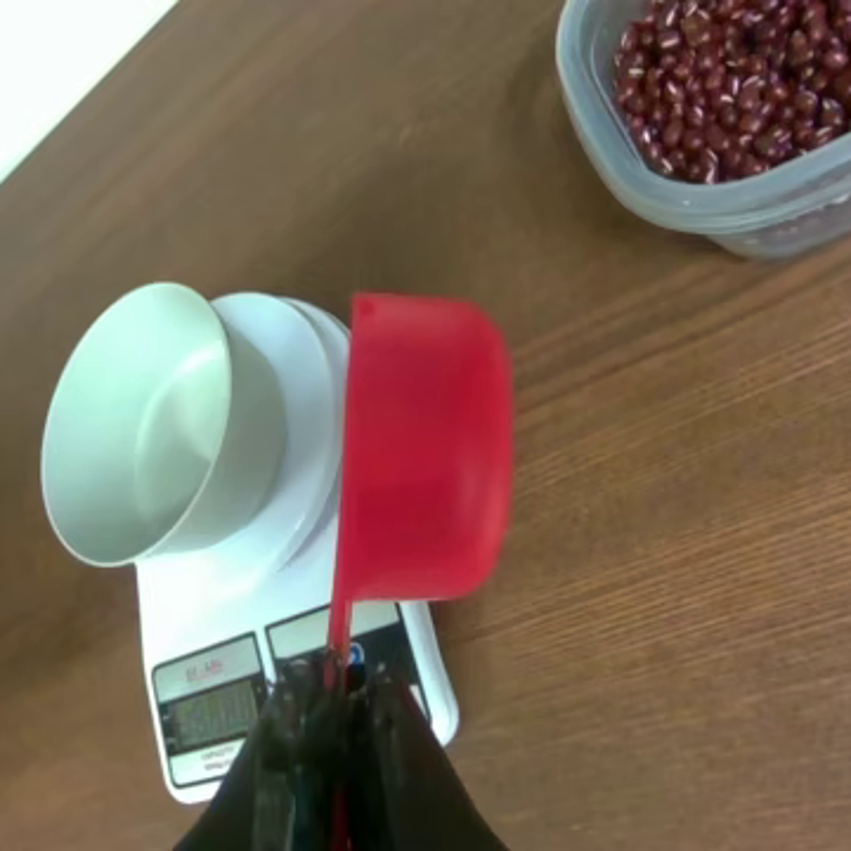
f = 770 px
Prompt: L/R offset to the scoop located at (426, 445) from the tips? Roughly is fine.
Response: The left-right offset of the scoop located at (426, 445) with respect to the end effector is 1 cm to the right.

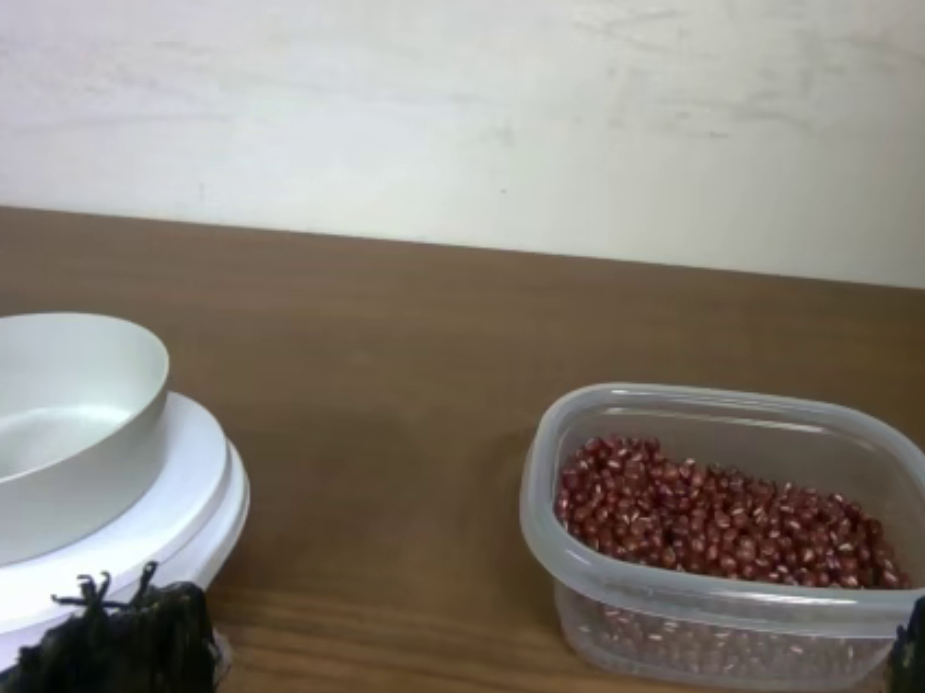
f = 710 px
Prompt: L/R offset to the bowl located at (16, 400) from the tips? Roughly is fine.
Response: The left-right offset of the bowl located at (16, 400) with respect to the end effector is 24 cm to the left.

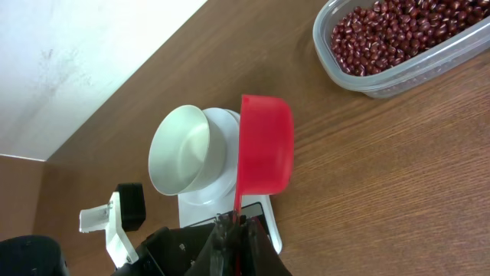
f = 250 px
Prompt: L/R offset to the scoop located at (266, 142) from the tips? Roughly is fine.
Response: The left-right offset of the scoop located at (266, 142) with respect to the end effector is 1 cm to the right.

